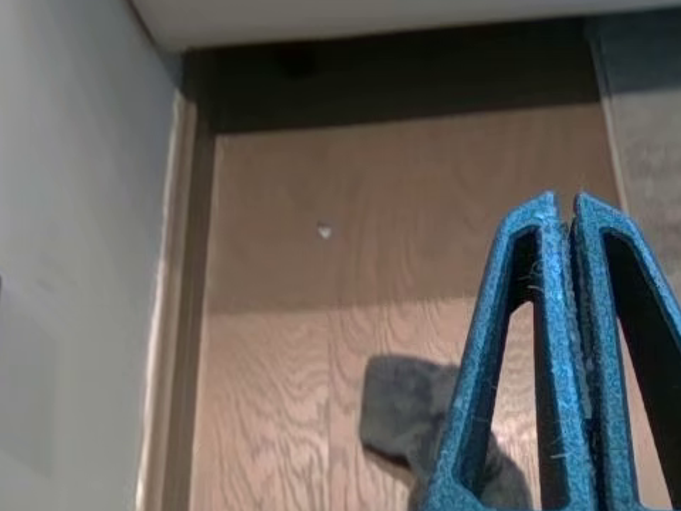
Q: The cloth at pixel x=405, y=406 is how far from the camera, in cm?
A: 74.3 centimetres
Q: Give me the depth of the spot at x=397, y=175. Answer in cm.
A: 92.5 centimetres
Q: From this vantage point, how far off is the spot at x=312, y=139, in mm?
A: 963 millimetres
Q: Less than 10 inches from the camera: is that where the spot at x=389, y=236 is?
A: No
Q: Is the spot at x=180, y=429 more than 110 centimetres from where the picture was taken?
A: No
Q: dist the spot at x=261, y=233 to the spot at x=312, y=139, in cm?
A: 11.7 centimetres
